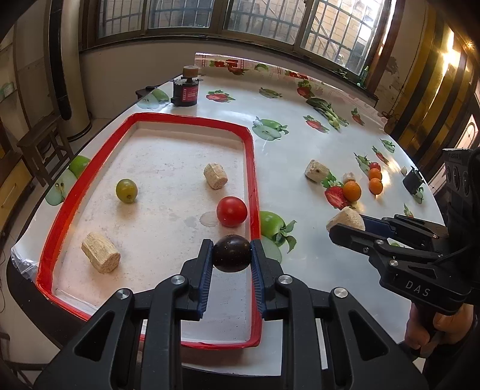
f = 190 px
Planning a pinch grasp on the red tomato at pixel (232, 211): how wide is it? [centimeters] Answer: 3.1 cm
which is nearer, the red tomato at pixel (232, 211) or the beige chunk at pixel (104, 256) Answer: The beige chunk is closer to the camera.
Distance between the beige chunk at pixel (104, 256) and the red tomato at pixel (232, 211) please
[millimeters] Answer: It's about 130 mm.
